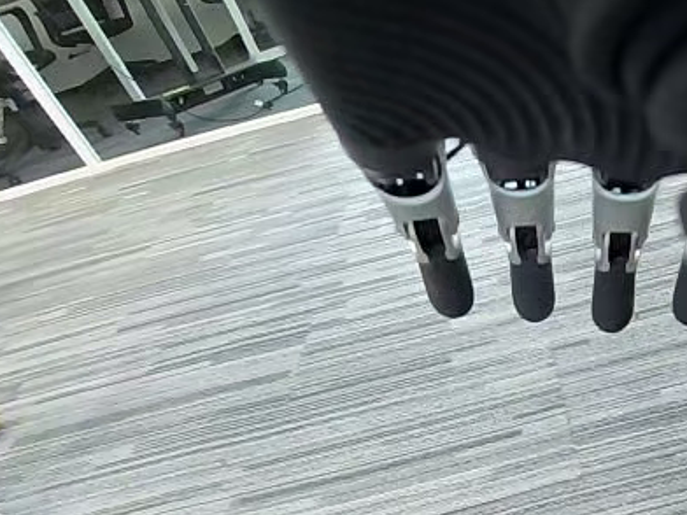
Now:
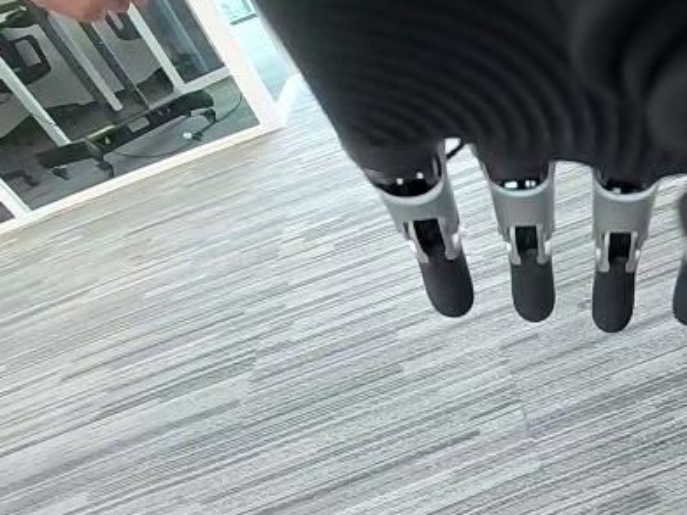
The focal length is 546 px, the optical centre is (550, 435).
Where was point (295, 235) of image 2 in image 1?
[356, 214]
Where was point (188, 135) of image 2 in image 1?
[259, 103]
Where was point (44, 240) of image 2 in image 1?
[112, 192]
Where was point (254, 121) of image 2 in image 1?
hidden
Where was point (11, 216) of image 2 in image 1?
[82, 164]
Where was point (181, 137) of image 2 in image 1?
[252, 104]
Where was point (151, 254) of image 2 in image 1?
[214, 217]
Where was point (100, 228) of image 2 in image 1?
[167, 186]
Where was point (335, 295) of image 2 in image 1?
[390, 277]
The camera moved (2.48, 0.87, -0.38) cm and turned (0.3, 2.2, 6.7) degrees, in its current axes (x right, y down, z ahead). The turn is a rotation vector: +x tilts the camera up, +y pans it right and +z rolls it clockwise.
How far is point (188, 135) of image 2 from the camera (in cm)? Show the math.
Same point in image 1: (259, 103)
Lens distortion: small
Corrected for the turn = (259, 103) rotated by (-0.3, -2.2, -6.7) degrees = (195, 137)
Shift in x = 195 - 188 = 7 px, too small to triangulate
Depth by eye ~ 163.2 cm
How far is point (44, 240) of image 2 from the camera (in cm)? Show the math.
Same point in image 1: (112, 192)
Lens distortion: small
Corrected for the turn = (112, 192) rotated by (-0.3, -2.2, -6.7) degrees = (51, 243)
Shift in x = 51 - 44 = 7 px, too small to triangulate
Depth by eye ~ 133.1 cm
